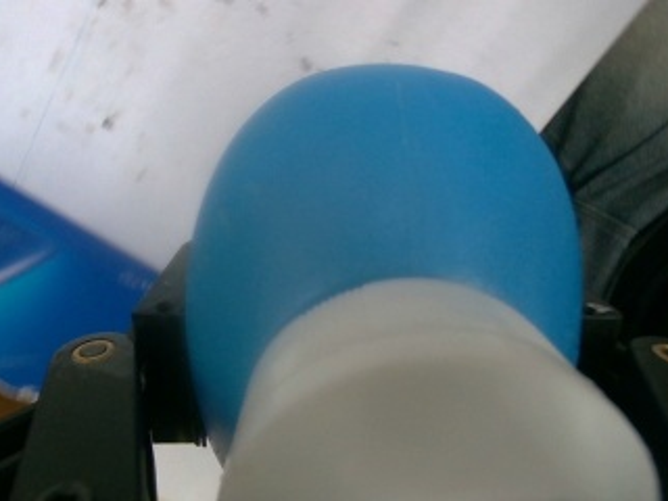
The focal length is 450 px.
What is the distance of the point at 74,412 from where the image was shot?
6.9 centimetres

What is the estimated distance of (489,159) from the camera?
8.6 centimetres

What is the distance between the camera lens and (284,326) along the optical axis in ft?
0.252

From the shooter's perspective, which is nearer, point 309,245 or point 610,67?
point 309,245

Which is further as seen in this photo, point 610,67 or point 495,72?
point 610,67

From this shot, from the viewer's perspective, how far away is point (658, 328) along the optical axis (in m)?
0.402

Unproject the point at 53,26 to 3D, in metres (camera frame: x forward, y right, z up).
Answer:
(0.285, -0.185, 0.148)

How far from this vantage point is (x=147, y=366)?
3.58 inches

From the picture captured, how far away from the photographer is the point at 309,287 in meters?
0.078

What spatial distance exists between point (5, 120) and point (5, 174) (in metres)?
0.039

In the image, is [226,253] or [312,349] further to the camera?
[226,253]

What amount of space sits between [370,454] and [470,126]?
0.063m

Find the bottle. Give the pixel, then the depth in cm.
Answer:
(387, 220), 7.9 cm

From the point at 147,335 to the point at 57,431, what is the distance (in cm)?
2.7

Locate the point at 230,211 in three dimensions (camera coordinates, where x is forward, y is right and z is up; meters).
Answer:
(0.087, -0.020, 0.007)

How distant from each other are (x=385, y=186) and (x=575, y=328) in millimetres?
47

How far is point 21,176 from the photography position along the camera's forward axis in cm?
31.7

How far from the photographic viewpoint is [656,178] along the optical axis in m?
0.445
